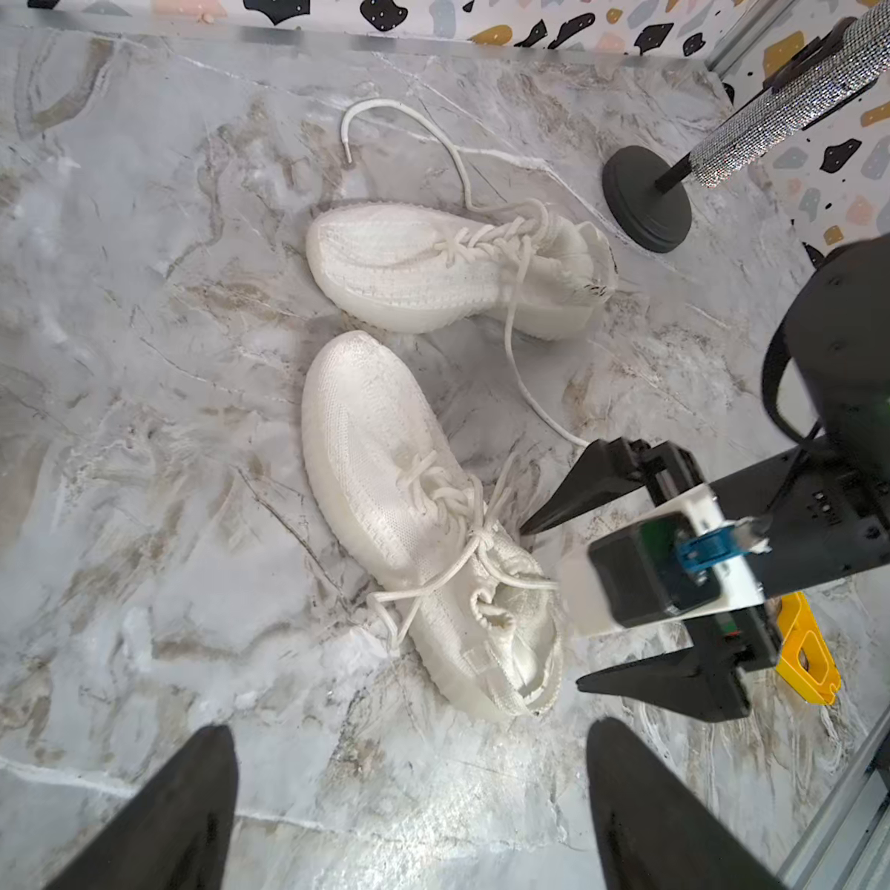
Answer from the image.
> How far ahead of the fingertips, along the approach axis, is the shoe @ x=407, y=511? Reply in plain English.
Counting only the direction the gripper points, the shoe @ x=407, y=511 is ahead of the jaw tips by 18.6 centimetres.
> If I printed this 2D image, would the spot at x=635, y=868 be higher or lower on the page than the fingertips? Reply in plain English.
The spot at x=635, y=868 is lower in the 2D image.
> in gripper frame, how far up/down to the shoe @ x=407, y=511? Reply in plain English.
The up/down offset of the shoe @ x=407, y=511 from the tool axis, in the tool frame, is 6.7 centimetres down.
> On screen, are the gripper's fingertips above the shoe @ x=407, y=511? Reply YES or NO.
NO.
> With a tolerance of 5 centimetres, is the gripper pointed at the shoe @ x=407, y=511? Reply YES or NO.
NO.
